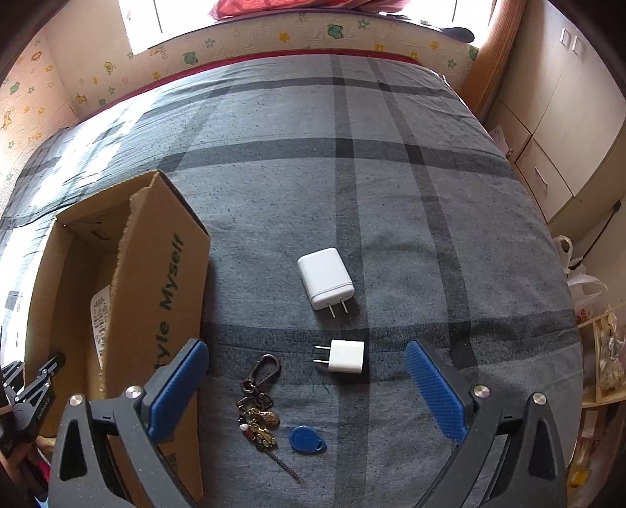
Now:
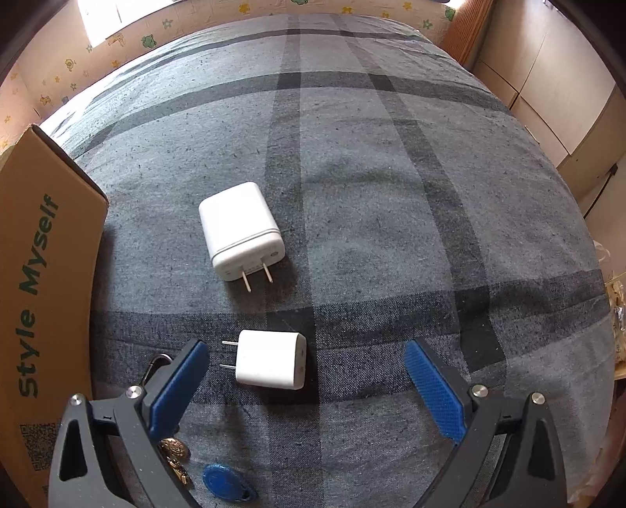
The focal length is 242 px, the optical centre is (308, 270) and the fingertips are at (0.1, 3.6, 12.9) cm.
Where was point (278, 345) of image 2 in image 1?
[354, 349]
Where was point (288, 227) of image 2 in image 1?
[353, 278]
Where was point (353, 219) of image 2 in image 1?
[392, 276]
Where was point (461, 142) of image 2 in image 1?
[468, 213]
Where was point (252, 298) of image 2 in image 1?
[332, 321]
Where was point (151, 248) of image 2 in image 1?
[255, 281]
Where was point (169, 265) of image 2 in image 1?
[272, 296]
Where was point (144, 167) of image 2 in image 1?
[235, 213]
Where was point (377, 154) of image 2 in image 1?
[409, 228]
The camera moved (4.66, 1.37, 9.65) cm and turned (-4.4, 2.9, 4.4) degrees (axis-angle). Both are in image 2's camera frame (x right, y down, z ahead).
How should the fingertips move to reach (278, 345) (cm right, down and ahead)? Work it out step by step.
Match in image 1: (354, 349)
Lens distortion: small
Corrected for the turn = (354, 349) rotated by (4.4, -2.9, -4.4) degrees = (346, 325)
Shift in x = 346 - 278 = 68 px
Pixels from centre = 346 - 308 = 38 px
Depth = (focal length · move right - pixels from centre · move ahead) / shift = (242 · 4.66 - 38 · 9.65) / 68 = (1127.72 - 366.7) / 68 = 761.02 / 68 = 11.2 cm
Right of the camera ≈ -1.5 cm
Down from the camera ≈ 3.6 cm
From the fingertips = (right, down, depth) - fingertips = (-1.5, 3.6, 11.2) - (0.1, 3.6, 12.9) = (-1.6, 0.0, -1.7) cm
Between the fingers? yes
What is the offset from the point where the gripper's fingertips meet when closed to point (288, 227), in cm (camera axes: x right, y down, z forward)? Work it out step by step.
Match in image 1: (353, 278)
Lens distortion: small
Corrected for the turn = (353, 278) rotated by (4.4, -2.9, -4.4) degrees = (340, 256)
Shift in x = 340 - 288 = 52 px
Pixels from centre = 340 - 308 = 32 px
Depth = (focal length · move right - pixels from centre · move ahead) / shift = (242 · 4.66 - 32 · 9.65) / 52 = (1127.72 - 308.8) / 52 = 818.92 / 52 = 15.7 cm
Right of the camera = (x - centre x) · depth / focal length = (288 - 308) · 15.7 / 242 = -1.3 cm
Down from the camera = (y - centre y) · depth / focal length = (227 - 270) · 15.7 / 242 = -2.8 cm
From the fingertips = (right, down, depth) - fingertips = (-1.3, -2.8, 15.7) - (0.1, 3.6, 12.9) = (-1.4, -6.4, 2.8) cm
Between the fingers? no
